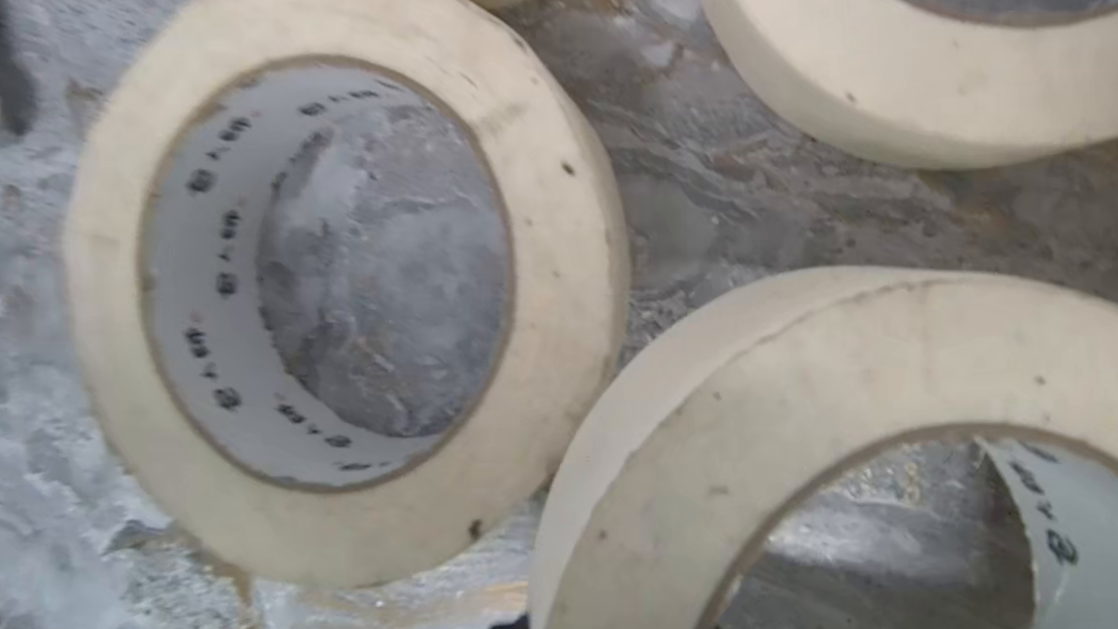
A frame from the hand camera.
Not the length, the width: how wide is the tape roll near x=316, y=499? 11.3 cm
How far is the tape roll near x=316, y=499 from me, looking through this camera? 13.3 cm
